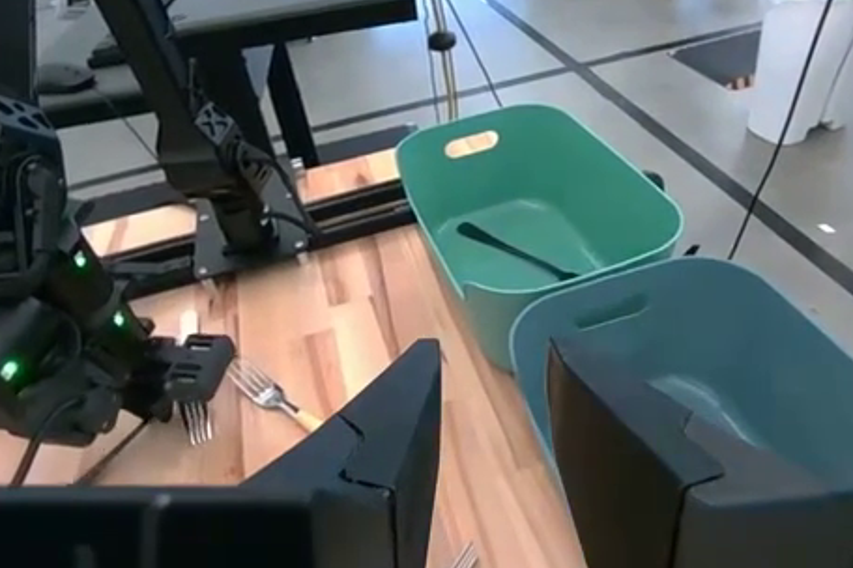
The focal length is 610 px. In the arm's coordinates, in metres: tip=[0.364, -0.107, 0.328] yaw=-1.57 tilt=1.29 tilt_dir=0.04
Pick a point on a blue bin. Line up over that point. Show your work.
Blue bin: at (685, 316)
Where the gripper would land: below the picture
Error right in the picture ~ 0.146 m
Error up in the picture ~ 0.268 m
Picture right, in the arm's axes = (cos(yaw), sin(yaw)) = (cos(-1.57), sin(-1.57)) = (0.001, -1.000)
Picture up, in the arm's axes = (-sin(yaw), cos(yaw)) = (1.000, 0.001)
Move = error right * picture right + error up * picture up = 0.146 * (0.001, -1.000) + 0.268 * (1.000, 0.001) = (0.268, -0.146) m
New position = tip + move = (0.364, -0.107) + (0.268, -0.146) = (0.632, -0.253) m
Distance to move = sqrt(0.268**2 + (-0.146)**2) = 0.305 m
Lined up already (within 0.02 m)? 0.305 >= 0.02, so no
